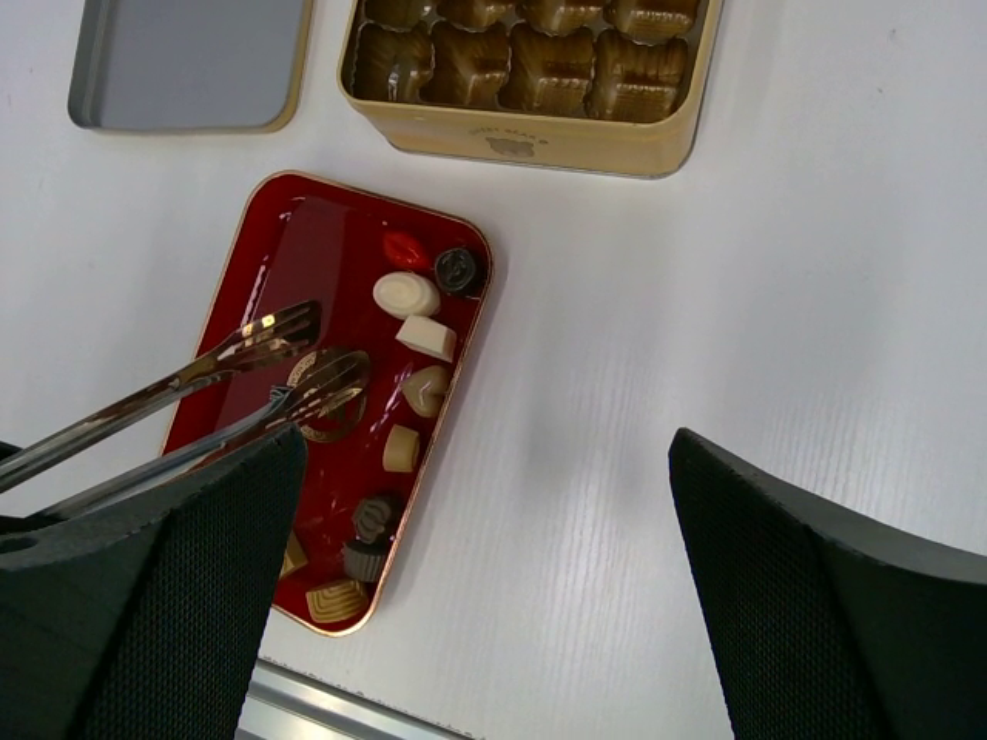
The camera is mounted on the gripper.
If arms enter from the left and right edges of the photo and the nearer arm always does the grasp, should the left arm take the red tray at (x=310, y=238)?

Yes.

On which side should I place a label so it stays clear of the red tray at (x=310, y=238), left or right?

Right.

